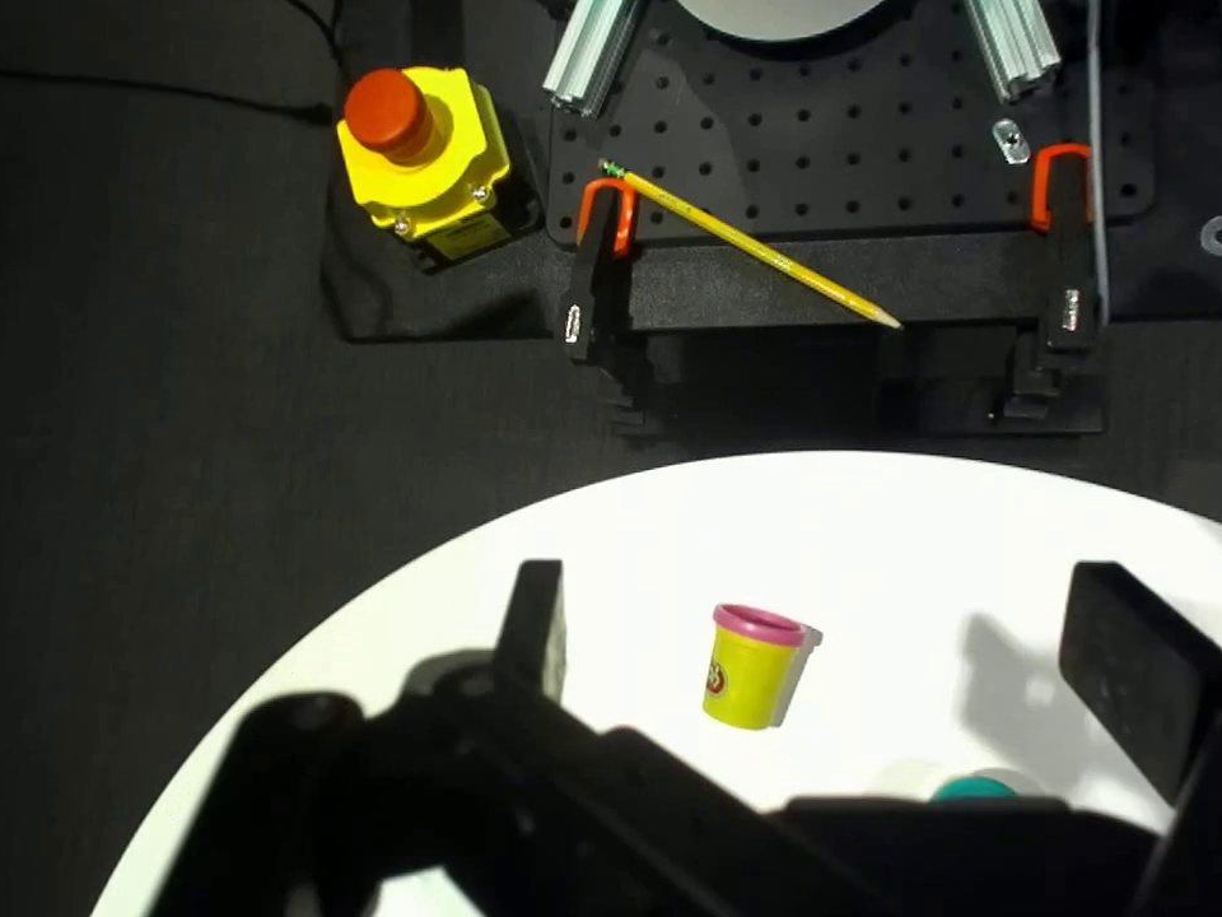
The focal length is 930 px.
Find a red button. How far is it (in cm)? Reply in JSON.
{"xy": [386, 110], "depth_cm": 46.8}
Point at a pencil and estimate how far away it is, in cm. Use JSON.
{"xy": [810, 278], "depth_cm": 47.3}
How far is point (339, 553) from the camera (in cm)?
142.2
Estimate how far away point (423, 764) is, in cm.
11.1
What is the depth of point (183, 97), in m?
1.590
